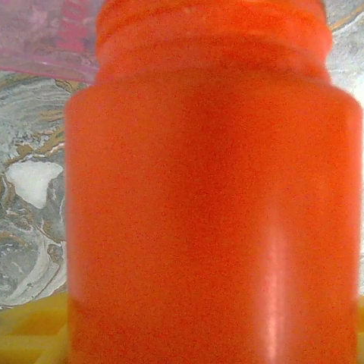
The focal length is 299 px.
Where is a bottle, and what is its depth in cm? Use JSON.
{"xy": [214, 197], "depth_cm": 4.5}
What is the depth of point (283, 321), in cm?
4.6
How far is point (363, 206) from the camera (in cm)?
12.5
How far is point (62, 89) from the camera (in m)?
0.102
